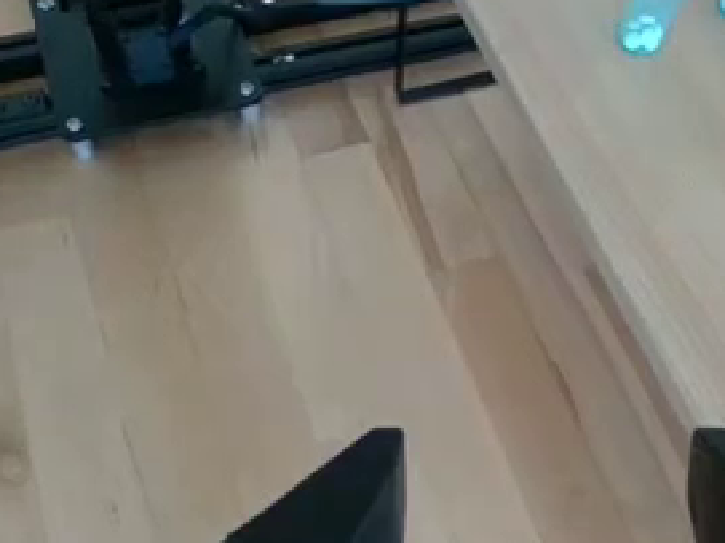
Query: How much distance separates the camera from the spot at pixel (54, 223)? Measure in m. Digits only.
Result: 0.540
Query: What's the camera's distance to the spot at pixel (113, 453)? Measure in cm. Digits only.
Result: 46.4
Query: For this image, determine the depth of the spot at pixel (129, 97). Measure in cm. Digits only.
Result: 55.7
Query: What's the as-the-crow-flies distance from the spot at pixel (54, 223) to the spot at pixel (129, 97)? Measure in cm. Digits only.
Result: 9.0
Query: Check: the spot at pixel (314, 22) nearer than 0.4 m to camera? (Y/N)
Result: N
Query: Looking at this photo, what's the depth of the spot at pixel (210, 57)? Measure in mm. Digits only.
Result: 576
